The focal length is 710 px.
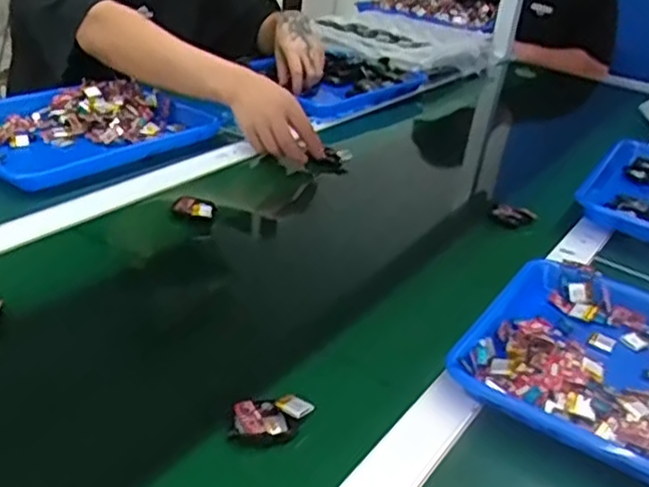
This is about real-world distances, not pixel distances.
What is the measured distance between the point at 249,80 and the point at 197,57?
77 mm

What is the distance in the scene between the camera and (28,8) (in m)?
1.095

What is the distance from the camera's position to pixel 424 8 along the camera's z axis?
166.1cm

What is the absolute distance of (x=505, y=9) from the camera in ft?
5.403

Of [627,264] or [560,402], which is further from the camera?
[627,264]

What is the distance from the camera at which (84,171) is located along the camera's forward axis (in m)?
0.840

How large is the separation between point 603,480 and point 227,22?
1075 mm

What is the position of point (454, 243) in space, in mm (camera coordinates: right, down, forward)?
(159, 1, 872)

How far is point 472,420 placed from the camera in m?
0.540

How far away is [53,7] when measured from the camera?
1027mm

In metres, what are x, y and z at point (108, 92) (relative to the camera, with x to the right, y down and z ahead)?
(-0.304, -0.211, 0.997)

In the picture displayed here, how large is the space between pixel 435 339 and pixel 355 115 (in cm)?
41.4

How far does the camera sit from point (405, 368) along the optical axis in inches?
38.58

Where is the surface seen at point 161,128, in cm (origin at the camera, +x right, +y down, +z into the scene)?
(-22.3, -15.8, 97.0)

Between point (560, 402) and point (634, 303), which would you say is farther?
point (634, 303)

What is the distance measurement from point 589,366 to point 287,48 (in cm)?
77.9

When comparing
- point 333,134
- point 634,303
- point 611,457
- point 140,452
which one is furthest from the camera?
point 140,452

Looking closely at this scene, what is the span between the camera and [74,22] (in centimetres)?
100.7

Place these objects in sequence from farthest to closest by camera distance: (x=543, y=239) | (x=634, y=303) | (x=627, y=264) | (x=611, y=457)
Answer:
(x=543, y=239)
(x=627, y=264)
(x=634, y=303)
(x=611, y=457)

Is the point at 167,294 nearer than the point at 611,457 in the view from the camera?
No

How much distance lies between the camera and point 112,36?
969 mm

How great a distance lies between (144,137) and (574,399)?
2.054ft

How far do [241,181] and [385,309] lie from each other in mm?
262
